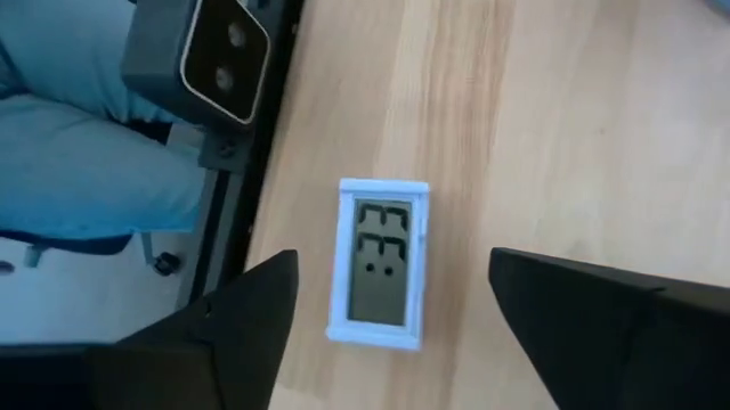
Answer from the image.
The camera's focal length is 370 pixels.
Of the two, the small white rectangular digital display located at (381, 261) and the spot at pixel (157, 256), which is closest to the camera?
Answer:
Looks like the small white rectangular digital display located at (381, 261).
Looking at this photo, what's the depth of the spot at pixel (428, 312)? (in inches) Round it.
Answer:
Roughly 6in from the viewpoint.
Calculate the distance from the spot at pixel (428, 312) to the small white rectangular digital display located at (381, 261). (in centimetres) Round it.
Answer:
Somewhere around 3cm.
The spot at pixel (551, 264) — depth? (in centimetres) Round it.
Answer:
About 8cm.
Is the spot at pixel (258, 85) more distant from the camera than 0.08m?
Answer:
yes
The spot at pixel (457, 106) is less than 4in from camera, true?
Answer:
no
